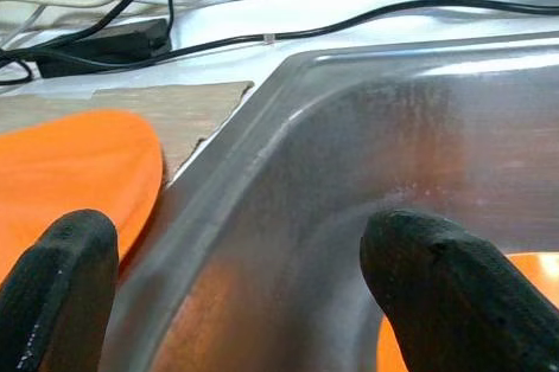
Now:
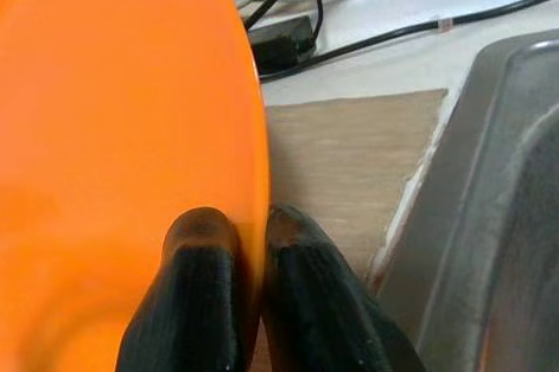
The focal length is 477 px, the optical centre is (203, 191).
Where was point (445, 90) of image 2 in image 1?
[251, 82]
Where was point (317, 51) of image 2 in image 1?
[169, 49]
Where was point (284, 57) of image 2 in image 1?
[138, 50]
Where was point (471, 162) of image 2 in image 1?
[249, 129]
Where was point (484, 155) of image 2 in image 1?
[260, 125]
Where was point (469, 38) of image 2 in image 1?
[283, 50]
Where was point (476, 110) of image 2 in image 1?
[266, 97]
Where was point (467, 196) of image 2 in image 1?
[238, 149]
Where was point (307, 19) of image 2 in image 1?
[164, 21]
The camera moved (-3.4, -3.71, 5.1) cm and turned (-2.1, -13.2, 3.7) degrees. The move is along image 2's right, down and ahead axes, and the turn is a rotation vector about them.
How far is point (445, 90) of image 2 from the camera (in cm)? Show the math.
In image 1: (251, 82)
Lens distortion: small
With the camera's turn undone = (251, 82) rotated by (2.1, 13.2, -3.7) degrees = (359, 51)
Shift in x = 359 - 445 = -86 px
Pixels from centre = 359 - 203 = 156 px
Depth = (focal length · move right - pixels from centre · move ahead) / shift = (477 · (-3.4) - 156 · 5.1) / (-86) = (-1621.8 - 795.6) / (-86) = -2417.4 / (-86) = 28.1 cm
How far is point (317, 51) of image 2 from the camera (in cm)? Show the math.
In image 1: (169, 49)
Lens distortion: small
With the camera's turn undone = (169, 49) rotated by (2.1, 13.2, -3.7) degrees = (270, 27)
Shift in x = 270 - 317 = -47 px
Pixels from centre = 270 - 203 = 67 px
Depth = (focal length · move right - pixels from centre · move ahead) / shift = (477 · (-3.4) - 67 · 5.1) / (-47) = (-1621.8 - 341.7) / (-47) = -1963.5 / (-47) = 41.8 cm
